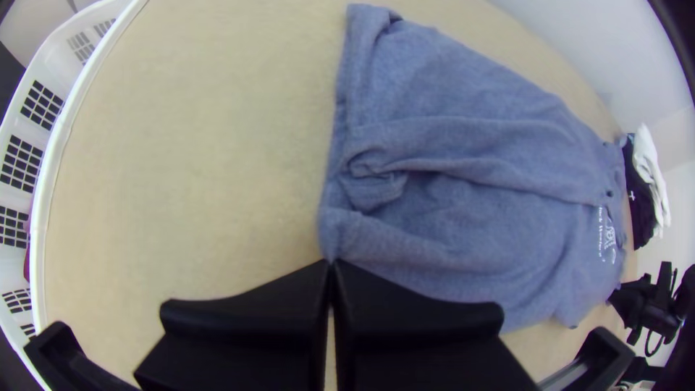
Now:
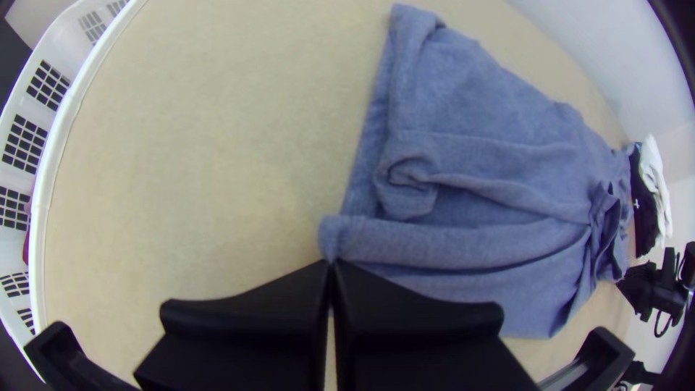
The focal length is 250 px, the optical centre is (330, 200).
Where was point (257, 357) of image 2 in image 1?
on the gripper
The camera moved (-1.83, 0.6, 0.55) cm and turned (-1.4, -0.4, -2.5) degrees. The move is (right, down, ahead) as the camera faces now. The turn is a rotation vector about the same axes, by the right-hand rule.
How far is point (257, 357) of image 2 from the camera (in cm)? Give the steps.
Match in image 1: it moves with the camera, so can't triangulate
Estimated depth ≈ 3.6 cm
